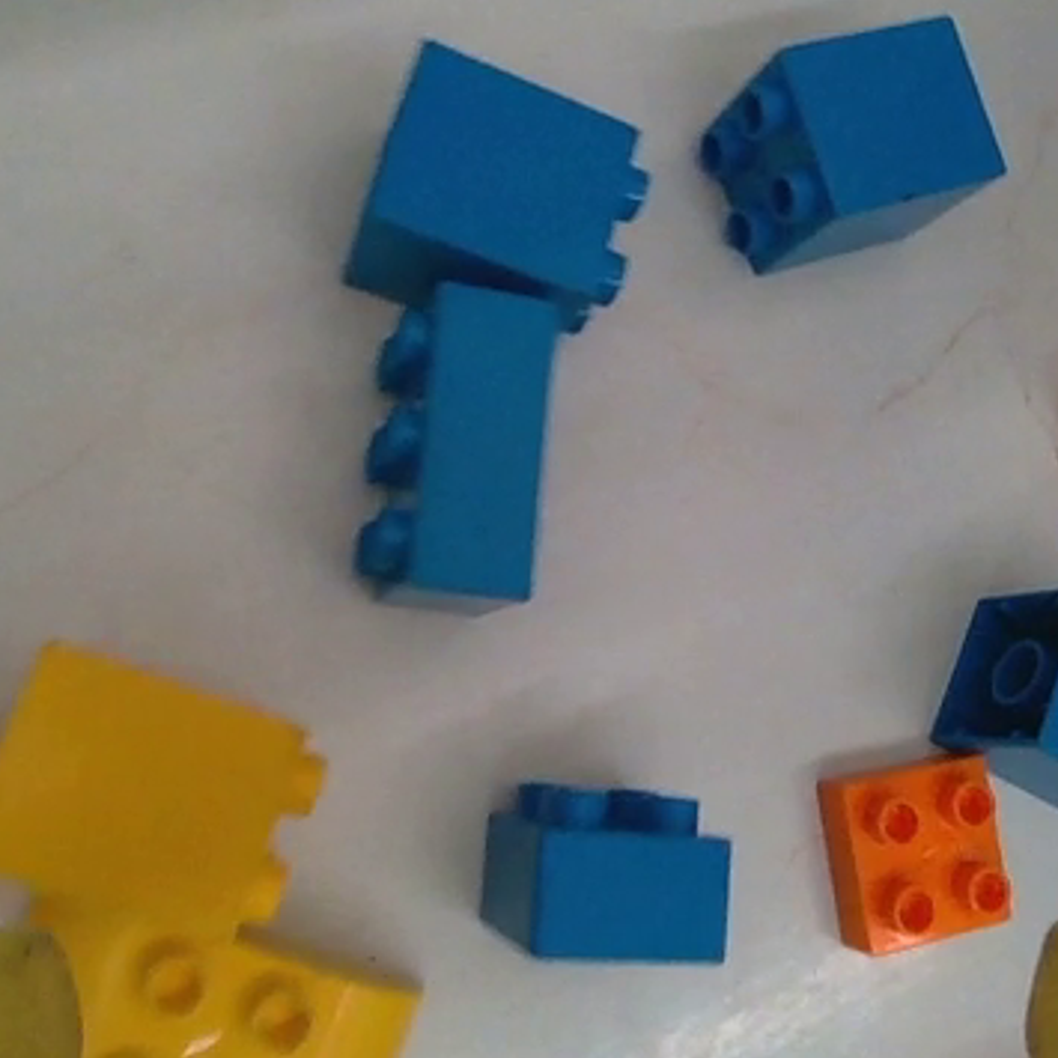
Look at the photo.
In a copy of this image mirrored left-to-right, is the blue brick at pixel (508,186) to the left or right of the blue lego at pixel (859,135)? right
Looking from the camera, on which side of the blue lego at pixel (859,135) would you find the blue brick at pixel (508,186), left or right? left
